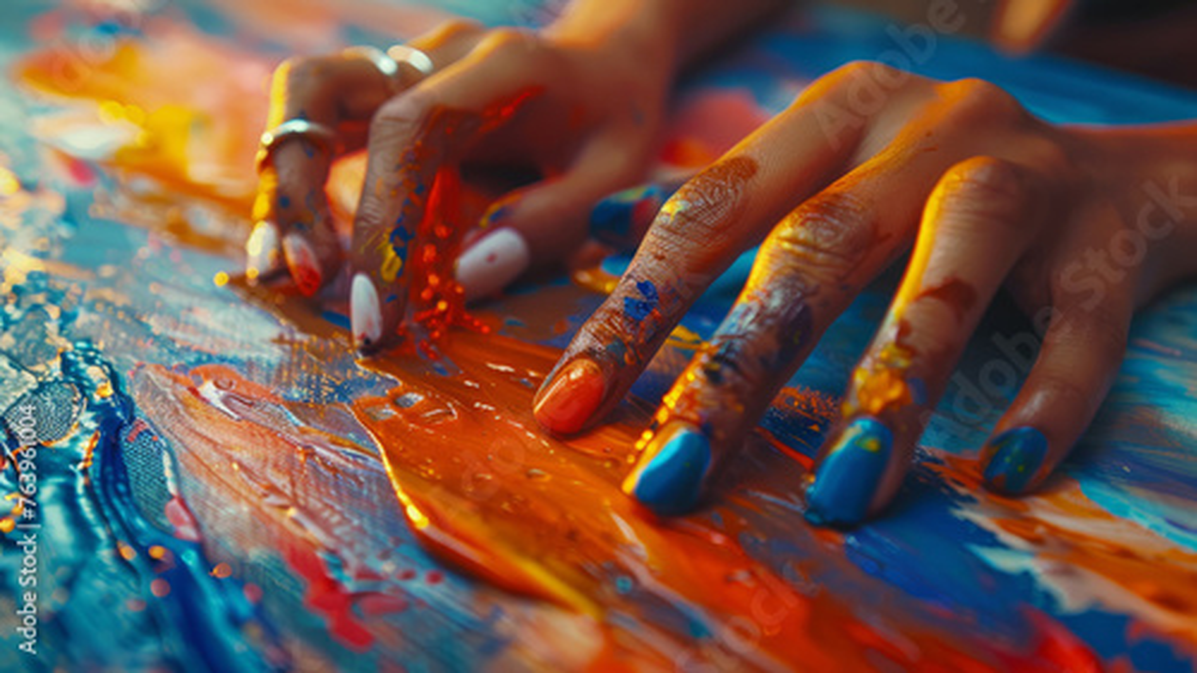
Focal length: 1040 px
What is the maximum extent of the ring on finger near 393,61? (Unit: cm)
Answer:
2.0 centimetres.
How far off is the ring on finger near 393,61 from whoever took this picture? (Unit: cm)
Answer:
23.0 centimetres.
